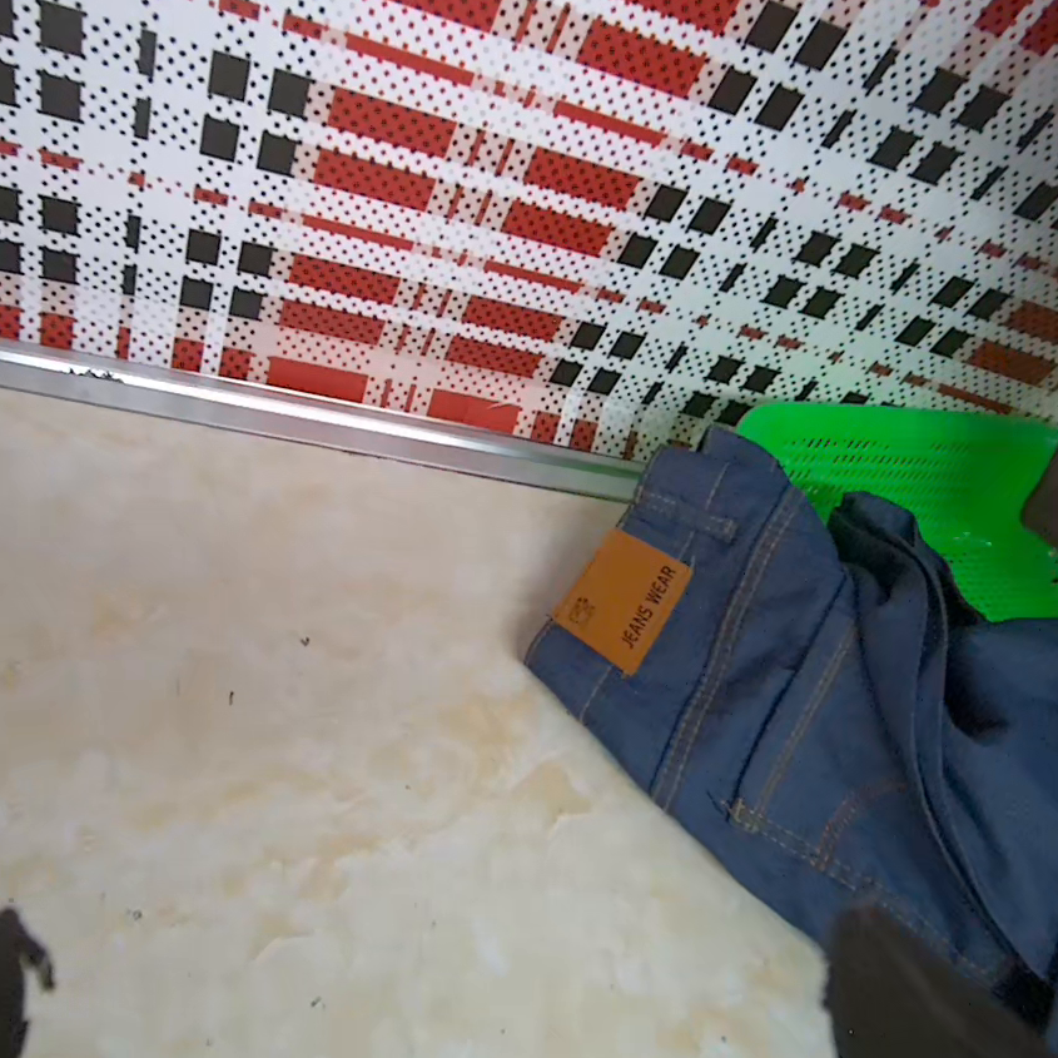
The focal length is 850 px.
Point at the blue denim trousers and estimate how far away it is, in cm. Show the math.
Location: (905, 755)
Edges: (805, 929), (1004, 623)
Size in pixels = sqrt((1004 - 805)**2 + (929 - 623)**2) = 365 px
Physical size ~ 16.9 cm
Distance = focal length * physical size / size in pixels = 850 * 16.9 / 365 = 39.4 cm
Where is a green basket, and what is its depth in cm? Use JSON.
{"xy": [948, 463], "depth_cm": 63.4}
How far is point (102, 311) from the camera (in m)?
0.528
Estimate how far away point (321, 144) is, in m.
0.464
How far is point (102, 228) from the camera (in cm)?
48.8
